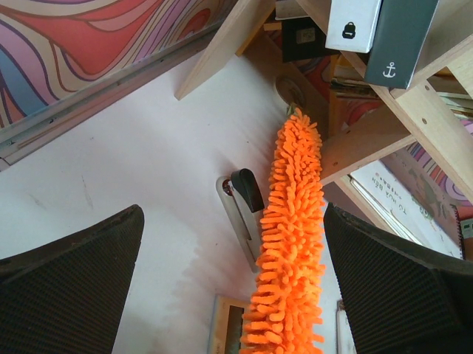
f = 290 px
In the left-right direction, the stapler near (239, 191) is displaced from the claw by 0.2 in to the right.
In this image, the depth of the stapler near (239, 191) is roughly 16.5 in.
